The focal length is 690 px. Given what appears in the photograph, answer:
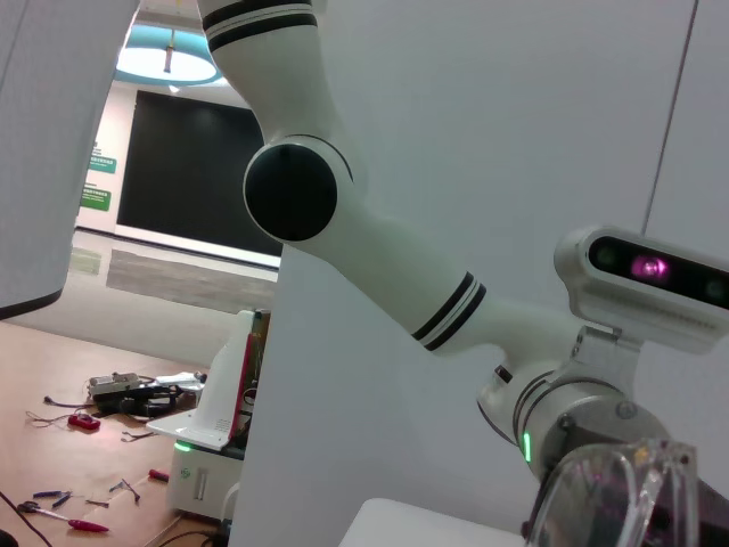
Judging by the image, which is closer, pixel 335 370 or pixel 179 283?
pixel 335 370

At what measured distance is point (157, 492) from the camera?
93.45 inches

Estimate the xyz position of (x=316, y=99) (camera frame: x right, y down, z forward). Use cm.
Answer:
(-3.4, -10.8, 42.3)

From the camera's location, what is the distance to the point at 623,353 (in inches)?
15.30

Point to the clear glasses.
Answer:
[604, 491]

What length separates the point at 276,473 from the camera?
77.5cm

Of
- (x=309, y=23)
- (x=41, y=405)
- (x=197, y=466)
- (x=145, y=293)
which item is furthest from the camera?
(x=145, y=293)

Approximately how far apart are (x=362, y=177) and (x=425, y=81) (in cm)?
28.4

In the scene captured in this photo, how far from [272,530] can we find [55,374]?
2981 millimetres

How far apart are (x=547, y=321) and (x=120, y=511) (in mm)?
2108

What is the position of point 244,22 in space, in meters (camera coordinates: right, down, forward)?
(-0.072, -0.143, 0.392)

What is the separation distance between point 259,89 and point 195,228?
503.1cm

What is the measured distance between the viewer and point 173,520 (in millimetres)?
2216

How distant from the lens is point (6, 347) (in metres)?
3.68

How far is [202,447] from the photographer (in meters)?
2.16

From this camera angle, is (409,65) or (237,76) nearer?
(237,76)

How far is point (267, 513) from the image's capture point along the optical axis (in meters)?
0.78

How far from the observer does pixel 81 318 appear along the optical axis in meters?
4.61
